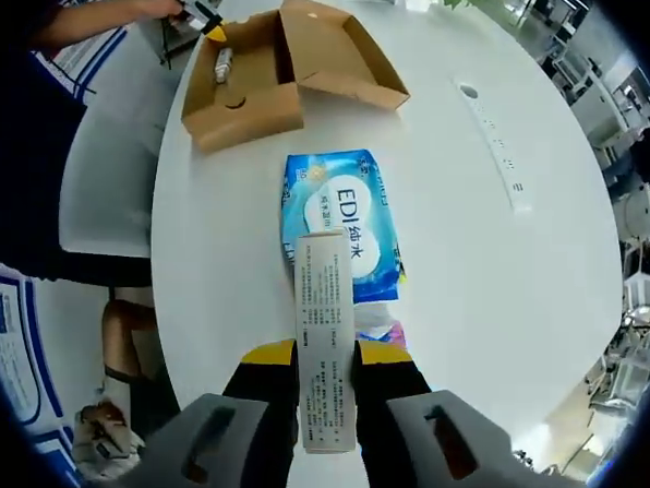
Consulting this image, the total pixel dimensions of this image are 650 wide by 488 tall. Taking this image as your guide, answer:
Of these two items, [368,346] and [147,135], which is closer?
[368,346]

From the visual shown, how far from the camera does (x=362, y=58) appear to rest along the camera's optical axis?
31.2 centimetres

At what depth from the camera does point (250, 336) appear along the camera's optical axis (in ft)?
0.84

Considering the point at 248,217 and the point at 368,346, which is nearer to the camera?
the point at 368,346

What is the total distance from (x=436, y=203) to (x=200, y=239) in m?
0.32

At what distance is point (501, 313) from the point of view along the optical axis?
0.801 ft

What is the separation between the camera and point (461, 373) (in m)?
0.23

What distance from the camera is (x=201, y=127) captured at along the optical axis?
0.24 m

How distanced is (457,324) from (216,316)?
30.9 centimetres

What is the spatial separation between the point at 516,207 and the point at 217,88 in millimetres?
564

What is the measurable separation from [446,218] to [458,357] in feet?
0.61

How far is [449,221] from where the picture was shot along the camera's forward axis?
27.1 cm

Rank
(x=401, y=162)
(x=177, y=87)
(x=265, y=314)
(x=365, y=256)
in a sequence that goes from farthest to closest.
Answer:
1. (x=177, y=87)
2. (x=401, y=162)
3. (x=265, y=314)
4. (x=365, y=256)

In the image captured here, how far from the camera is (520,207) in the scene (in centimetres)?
26.9

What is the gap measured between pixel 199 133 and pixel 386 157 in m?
0.26

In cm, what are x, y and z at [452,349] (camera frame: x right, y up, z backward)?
(16.3, -13.7, -24.1)

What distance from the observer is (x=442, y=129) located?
0.30 meters

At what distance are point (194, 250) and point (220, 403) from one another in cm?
26.8

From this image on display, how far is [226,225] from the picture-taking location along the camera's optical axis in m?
0.28

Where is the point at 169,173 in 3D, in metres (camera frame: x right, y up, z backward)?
(-0.257, 0.116, -0.303)

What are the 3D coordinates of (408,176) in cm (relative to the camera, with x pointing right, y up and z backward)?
(11.2, 9.0, -28.4)

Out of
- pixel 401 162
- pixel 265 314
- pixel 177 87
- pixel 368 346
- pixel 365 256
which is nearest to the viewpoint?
pixel 368 346

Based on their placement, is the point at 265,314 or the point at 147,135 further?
the point at 147,135
